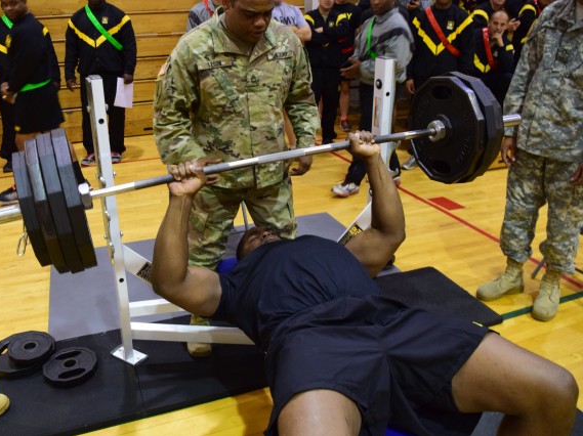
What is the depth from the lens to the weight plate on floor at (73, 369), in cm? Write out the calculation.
Edges: (42, 367), (96, 367)
True size parallel to the image plane ≈ 23.3 cm
Size in pixels = 96 - 42 = 54 px
Focal length ≈ 570 px
Depth = focal length · true size / size in pixels = 570 · 23.3 / 54 = 245.9 cm
